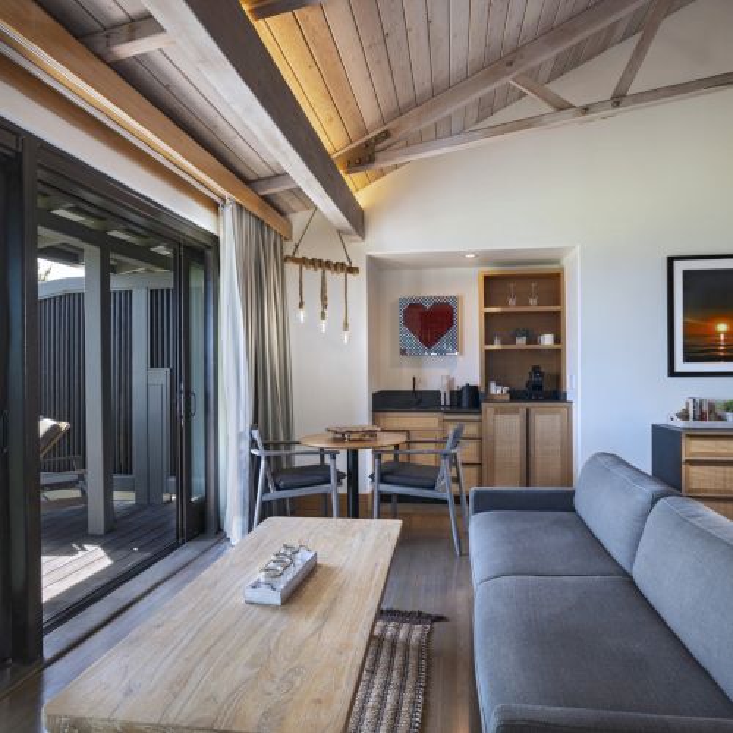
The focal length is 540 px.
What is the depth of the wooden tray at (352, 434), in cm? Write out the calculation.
Edge pixels: (326, 430), (379, 430)
Physical size ≈ 37.9 cm
Size in pixels = 379 - 326 = 53 px
Distance from the camera = focal length · physical size / size in pixels = 540 · 37.9 / 53 = 386.2 cm
